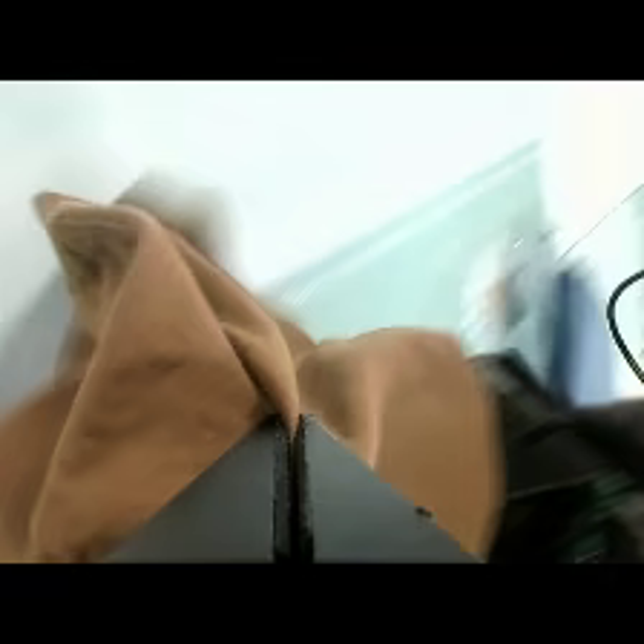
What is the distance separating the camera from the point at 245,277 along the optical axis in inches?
17.97

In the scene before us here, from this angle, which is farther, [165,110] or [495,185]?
[495,185]

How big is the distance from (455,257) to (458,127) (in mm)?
119

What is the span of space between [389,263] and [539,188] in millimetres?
305

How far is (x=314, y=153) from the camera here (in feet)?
1.626

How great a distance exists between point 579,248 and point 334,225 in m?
0.470

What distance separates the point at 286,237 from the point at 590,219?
1.871 feet

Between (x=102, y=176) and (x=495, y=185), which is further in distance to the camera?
(x=495, y=185)

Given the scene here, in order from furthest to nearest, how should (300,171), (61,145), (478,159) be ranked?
(478,159)
(300,171)
(61,145)

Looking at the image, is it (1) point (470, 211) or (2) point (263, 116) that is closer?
(2) point (263, 116)

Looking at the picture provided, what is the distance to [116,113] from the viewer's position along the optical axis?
0.367 metres

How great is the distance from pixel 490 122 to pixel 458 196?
93mm

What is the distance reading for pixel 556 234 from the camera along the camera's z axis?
82.1 cm

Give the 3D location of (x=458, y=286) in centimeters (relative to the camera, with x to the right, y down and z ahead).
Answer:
(15.3, -4.6, 67.0)

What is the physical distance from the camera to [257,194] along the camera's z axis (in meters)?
0.460

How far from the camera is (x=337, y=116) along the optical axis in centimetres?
50.3

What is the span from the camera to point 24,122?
1.100 feet

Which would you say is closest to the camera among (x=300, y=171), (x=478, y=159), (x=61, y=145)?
(x=61, y=145)

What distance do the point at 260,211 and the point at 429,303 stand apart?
0.228 m

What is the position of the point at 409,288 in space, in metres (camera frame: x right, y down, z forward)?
(0.096, -0.039, 0.607)

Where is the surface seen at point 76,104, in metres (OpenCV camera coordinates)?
(-0.115, -0.117, 0.354)

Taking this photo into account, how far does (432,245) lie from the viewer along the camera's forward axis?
2.069 ft

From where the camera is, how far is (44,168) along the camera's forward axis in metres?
0.345
